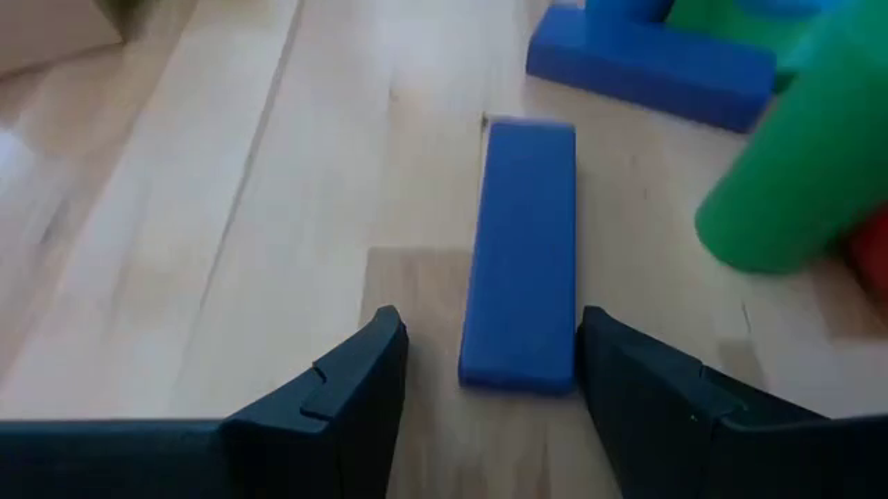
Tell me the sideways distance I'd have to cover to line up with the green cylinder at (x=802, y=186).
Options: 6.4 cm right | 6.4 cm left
6.4 cm right
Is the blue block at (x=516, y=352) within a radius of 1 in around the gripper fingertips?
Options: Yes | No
Yes
